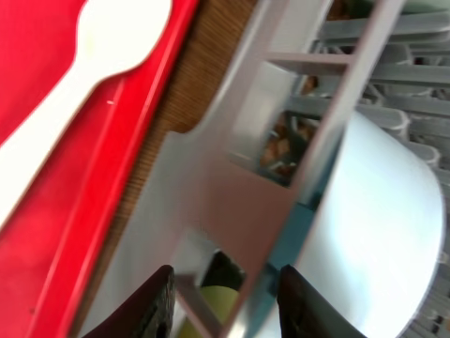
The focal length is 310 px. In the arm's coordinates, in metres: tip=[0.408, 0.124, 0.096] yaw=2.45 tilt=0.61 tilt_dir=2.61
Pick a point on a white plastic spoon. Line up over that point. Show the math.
White plastic spoon: at (51, 142)
Where the gripper would land: (126, 179)
Gap right in the image ≈ -0.034 m
Gap up in the image ≈ 0.029 m
Image right, in the arm's axes = (cos(yaw), sin(yaw)) = (cos(2.45), sin(2.45)) = (-0.770, 0.638)
Image up, in the arm's axes = (-sin(yaw), cos(yaw)) = (-0.638, -0.770)
Move = gap right × image right + gap up × image up = -0.034 × (-0.770, 0.638) + 0.029 × (-0.638, -0.770) = (0.008, -0.044) m
New position = tip + move = (0.408, 0.124) + (0.008, -0.044) = (0.416, 0.080) m
Distance to move = √(0.008² + (-0.044)²) = 0.045 m
Lined up already (within 0.02 m)? 0.045 ≥ 0.02, so no
